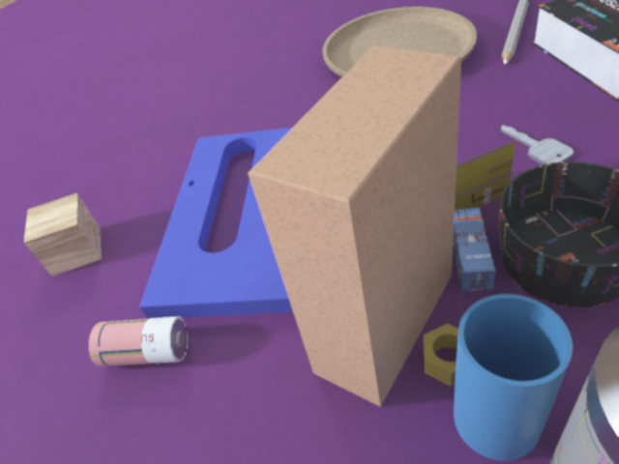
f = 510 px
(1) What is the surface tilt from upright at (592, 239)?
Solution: around 90°
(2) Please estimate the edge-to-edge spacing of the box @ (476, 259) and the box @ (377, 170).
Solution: around 4 millimetres
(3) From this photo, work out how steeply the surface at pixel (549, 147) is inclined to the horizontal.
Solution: around 0°
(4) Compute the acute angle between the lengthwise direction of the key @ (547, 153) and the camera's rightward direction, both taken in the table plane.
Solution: around 58°
